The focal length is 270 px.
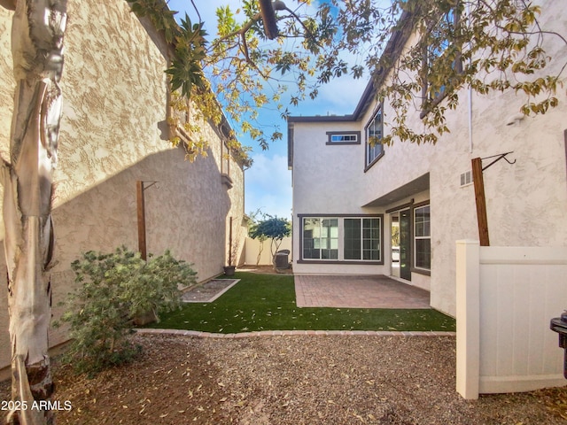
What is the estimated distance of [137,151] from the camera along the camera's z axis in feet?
17.0

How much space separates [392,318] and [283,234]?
27.2 ft

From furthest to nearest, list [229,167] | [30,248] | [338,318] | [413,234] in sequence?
1. [229,167]
2. [413,234]
3. [338,318]
4. [30,248]

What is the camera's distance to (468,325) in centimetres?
254

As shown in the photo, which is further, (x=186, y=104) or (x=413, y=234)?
(x=413, y=234)

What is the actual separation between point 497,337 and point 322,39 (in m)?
4.06

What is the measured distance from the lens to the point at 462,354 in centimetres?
257

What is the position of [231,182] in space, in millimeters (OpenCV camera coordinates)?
(-2434, -1394, 12703)

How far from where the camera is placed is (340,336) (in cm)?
388

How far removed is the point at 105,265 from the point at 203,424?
1.88m

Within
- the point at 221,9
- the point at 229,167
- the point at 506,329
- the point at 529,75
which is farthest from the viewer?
the point at 229,167

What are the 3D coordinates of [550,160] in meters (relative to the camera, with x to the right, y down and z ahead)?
(3.05, -0.59, 3.09)

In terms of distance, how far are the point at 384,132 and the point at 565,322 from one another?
22.9ft

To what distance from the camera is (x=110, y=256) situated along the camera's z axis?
303 cm

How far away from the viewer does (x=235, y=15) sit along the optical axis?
415cm

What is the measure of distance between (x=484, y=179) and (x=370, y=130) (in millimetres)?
6248

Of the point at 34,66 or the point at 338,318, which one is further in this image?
the point at 338,318

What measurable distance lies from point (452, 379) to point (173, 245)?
5.94 metres

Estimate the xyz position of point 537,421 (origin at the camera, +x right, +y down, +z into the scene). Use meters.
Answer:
(2.04, 1.68, 2.17)

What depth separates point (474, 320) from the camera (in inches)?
99.7

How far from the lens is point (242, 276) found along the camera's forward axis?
34.6ft

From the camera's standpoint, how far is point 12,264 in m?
1.62

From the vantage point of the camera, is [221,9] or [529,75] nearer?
[529,75]
